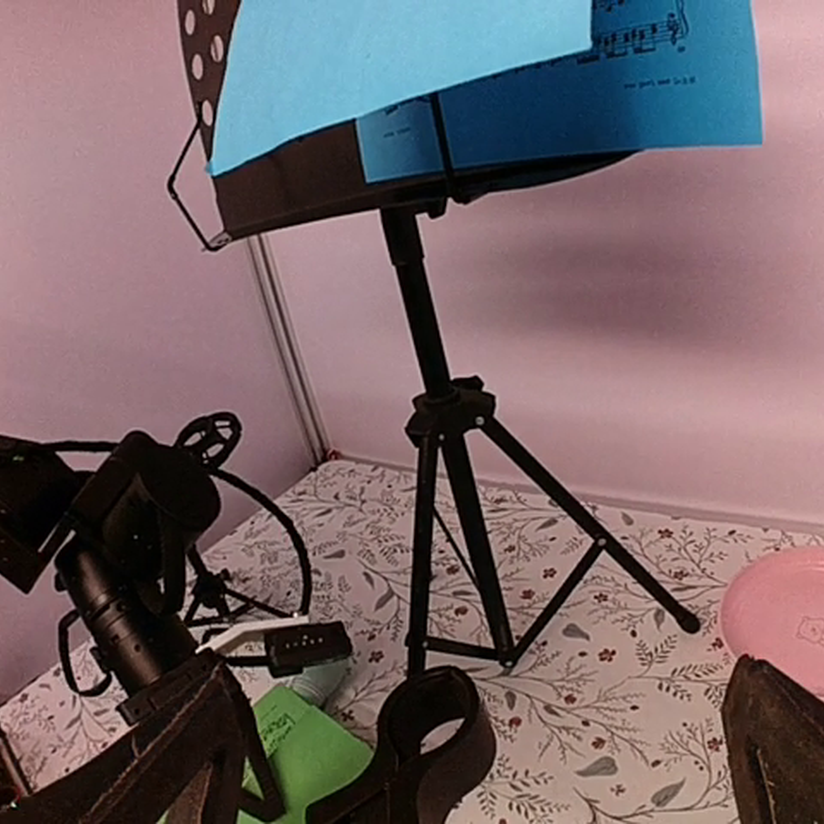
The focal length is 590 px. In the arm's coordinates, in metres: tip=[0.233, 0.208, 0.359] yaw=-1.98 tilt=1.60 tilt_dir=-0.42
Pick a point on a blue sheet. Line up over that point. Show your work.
Blue sheet: pixel (315, 64)
Going straight down, the gripper lands: below the image
Error right in the image ≈ -0.026 m
Error up in the image ≈ 0.127 m
Image right, in the arm's axes = (cos(yaw), sin(yaw)) = (cos(-1.98), sin(-1.98)) = (-0.398, -0.917)
Image up, in the arm's axes = (-sin(yaw), cos(yaw)) = (0.917, -0.398)
Move = error right * image right + error up * image up = -0.026 * (-0.398, -0.917) + 0.127 * (0.917, -0.398) = (0.127, -0.027) m
New position = tip + move = (0.233, 0.208) + (0.127, -0.027) = (0.360, 0.181) m
Length of the move = sqrt(0.127^2 + (-0.027)^2) = 0.130 m
Lined up before moving (within 0.02 m)? 0.130 >= 0.02, so no
